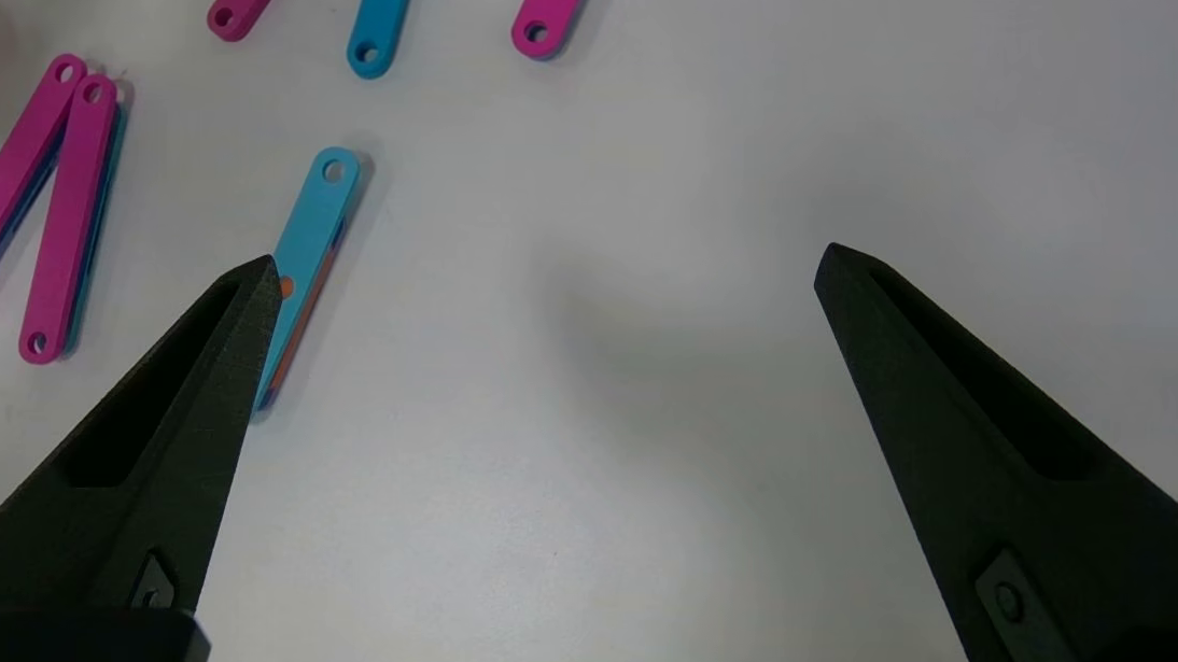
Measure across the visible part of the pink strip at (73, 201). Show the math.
Physical span ≈ 12.8 cm
Edge pixels: (38, 363), (101, 76)
Apparent span = √((101 - 38)² + (363 - 76)²) = 294 px
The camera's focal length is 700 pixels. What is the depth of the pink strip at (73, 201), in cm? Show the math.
Distance from the camera = focal length · physical span / apparent span = 700 · 12.8 / 294 = 30.5 cm
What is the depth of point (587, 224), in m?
0.265
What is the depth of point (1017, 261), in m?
0.234
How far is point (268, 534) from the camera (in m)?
0.270
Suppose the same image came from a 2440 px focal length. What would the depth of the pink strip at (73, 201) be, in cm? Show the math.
Distance from the camera = focal length · physical span / apparent span = 2440 · 12.8 / 294 = 106.2 cm
